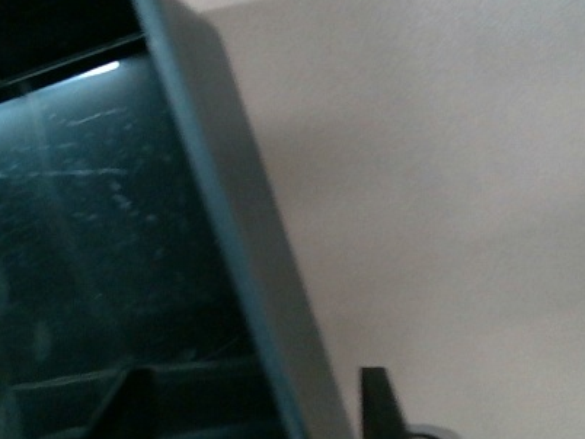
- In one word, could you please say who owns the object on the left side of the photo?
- Sorry, I can't tell who owns it from the photo.
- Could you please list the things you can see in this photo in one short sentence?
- I can see a dark, glossy, scuffed panel with a grey-blue edge, a plain pale surface, and dark gripper tips at the bottom.
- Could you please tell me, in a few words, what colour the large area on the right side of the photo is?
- Pale pinkish beige.
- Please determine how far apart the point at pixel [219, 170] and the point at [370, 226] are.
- 120 millimeters
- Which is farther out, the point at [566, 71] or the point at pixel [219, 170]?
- The point at [566, 71]
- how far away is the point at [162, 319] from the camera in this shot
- 214 millimeters
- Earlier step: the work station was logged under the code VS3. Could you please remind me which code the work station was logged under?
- It was VS3.
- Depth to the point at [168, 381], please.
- 220 millimeters
